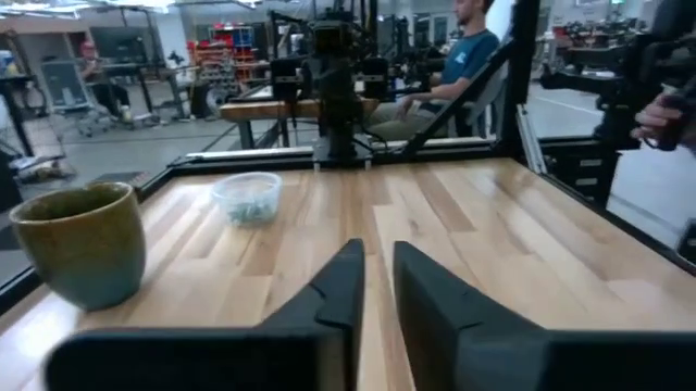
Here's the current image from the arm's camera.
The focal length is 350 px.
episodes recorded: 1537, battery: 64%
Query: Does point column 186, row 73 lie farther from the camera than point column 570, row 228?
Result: yes
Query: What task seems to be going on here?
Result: The gripper is open and empty over the work surface, so no particular task is clear yet.
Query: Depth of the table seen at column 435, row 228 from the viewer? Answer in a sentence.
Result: Seen from the camera, the table seen at column 435, row 228 lies at a depth of 52.6 centimeters.
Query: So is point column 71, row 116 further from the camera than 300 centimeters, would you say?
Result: yes
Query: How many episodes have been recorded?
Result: 1537 episodes
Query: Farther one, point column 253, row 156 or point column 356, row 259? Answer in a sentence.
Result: Of the two, point column 253, row 156 and point column 356, row 259, the farther is point column 253, row 156.
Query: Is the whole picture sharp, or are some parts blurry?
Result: Some parts are blurry, including the dark gripper fingers close to the camera.
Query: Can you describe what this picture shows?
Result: A dark two-fingered gripper is held over a wooden tabletop with a pottery cup and a clear plastic container on it, in a large workshop with people and equipment in the background.
